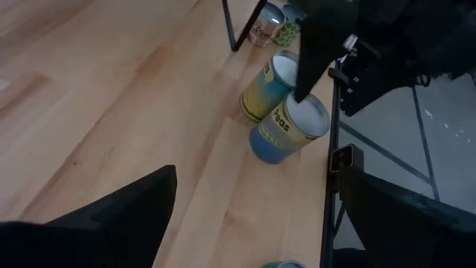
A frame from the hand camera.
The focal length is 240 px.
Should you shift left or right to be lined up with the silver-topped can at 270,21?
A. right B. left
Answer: A. right
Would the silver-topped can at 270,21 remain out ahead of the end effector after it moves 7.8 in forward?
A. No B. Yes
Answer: B. Yes
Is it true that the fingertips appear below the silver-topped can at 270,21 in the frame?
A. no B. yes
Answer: B. yes
